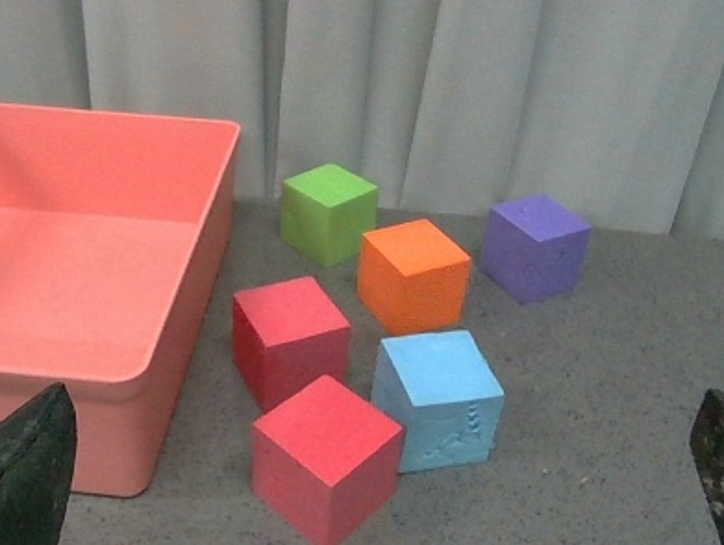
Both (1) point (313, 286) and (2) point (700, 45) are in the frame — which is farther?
(2) point (700, 45)

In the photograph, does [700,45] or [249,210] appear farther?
[249,210]

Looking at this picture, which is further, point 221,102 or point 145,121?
point 221,102

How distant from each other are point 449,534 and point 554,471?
9.0 centimetres

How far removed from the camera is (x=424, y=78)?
676mm

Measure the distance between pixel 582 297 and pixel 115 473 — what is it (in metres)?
0.411

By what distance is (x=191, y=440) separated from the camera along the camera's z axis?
459 mm

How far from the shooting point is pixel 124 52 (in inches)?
26.18

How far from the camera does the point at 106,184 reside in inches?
25.66

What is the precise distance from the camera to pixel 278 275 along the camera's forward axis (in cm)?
62.7

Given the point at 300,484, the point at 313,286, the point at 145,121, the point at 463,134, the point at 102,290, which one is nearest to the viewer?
the point at 300,484

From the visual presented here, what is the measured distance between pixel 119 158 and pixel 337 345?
0.293 meters

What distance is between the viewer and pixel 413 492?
1.453 feet

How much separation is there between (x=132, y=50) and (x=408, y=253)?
32.6cm

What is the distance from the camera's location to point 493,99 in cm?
66.3

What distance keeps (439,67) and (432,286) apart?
206mm

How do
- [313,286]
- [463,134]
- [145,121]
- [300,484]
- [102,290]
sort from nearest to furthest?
[300,484] → [313,286] → [102,290] → [145,121] → [463,134]

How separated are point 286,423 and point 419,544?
102 millimetres

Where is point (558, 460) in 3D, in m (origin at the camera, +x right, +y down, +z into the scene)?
(0.124, 0.120, 0.478)

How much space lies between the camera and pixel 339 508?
387 mm

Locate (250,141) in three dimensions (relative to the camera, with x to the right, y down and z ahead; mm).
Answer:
(-107, -125, 705)

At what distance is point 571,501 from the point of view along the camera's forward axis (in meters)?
0.451

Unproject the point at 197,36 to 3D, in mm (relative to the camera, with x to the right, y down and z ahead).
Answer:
(-147, -210, 650)
